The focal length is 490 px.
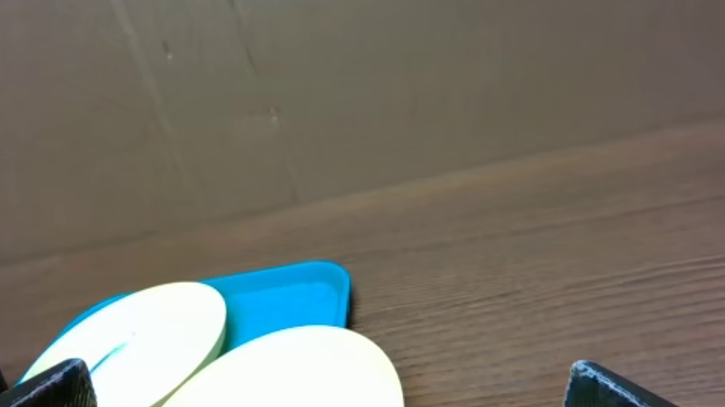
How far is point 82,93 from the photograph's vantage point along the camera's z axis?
0.611 m

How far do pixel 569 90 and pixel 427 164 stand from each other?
0.581ft

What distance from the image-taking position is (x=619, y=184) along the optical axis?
49.2 centimetres

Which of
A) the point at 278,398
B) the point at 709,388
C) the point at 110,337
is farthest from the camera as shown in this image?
the point at 110,337

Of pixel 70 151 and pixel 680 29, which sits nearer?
pixel 680 29

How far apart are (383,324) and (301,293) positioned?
0.311ft

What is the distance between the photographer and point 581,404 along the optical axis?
0.092 m

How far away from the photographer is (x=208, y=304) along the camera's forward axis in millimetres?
439

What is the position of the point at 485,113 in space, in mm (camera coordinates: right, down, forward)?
(142, -105, 586)

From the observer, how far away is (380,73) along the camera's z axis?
0.575 meters

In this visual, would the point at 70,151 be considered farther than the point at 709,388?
Yes

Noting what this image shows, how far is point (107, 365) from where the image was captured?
0.421m

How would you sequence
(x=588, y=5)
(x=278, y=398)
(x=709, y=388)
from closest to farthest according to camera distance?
(x=709, y=388) → (x=278, y=398) → (x=588, y=5)

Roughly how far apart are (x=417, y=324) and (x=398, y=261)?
0.305 feet

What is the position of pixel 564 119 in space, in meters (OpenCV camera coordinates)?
(0.231, -0.097, 0.583)

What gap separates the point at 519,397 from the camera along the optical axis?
0.301 m

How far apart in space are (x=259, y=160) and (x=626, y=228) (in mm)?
417

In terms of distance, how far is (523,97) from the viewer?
576 mm

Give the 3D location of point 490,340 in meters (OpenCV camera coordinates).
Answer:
(0.088, 0.095, 0.348)

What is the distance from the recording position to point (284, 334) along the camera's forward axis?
1.153ft

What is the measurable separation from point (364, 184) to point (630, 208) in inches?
11.81

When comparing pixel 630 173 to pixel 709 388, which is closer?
pixel 709 388

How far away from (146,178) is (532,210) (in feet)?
1.613
